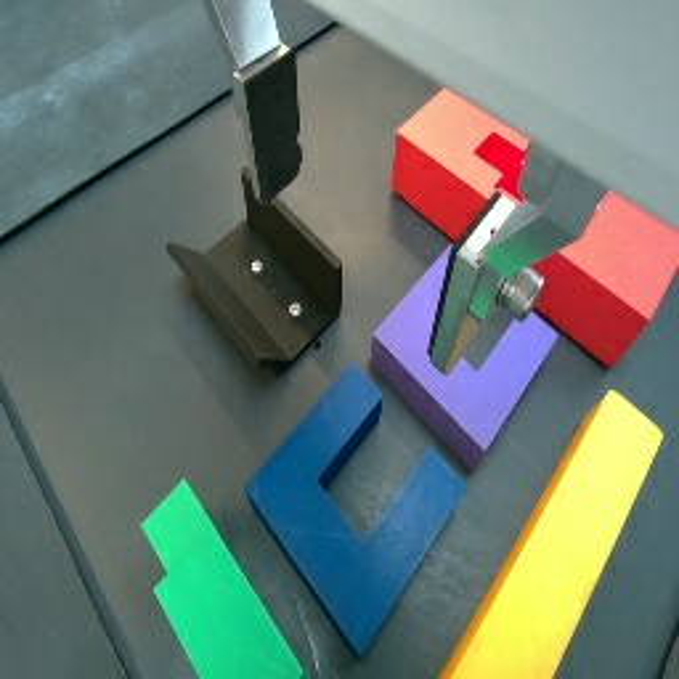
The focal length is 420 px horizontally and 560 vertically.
For the board @ column 118, row 319 and the spot at column 226, row 587, how much farther from the camera is the first?
A: 55 centimeters
B: 31 centimeters
C: 17 centimeters
D: 10 centimeters
C: 17 centimeters
Please tell me the depth of the fixture @ column 261, row 287 as seen from the camera.
A: 245 centimeters
B: 129 centimeters
C: 68 centimeters
D: 36 centimeters
D: 36 centimeters
From the camera's point of view, which is nearer: the spot at column 208, row 157 or the spot at column 412, row 322?
A: the spot at column 208, row 157
B: the spot at column 412, row 322
B: the spot at column 412, row 322
From the camera's point of view, how much farther is the spot at column 83, row 226 than the spot at column 550, row 370?
A: 10 centimeters
B: 7 centimeters
C: 16 centimeters
D: 4 centimeters
B: 7 centimeters
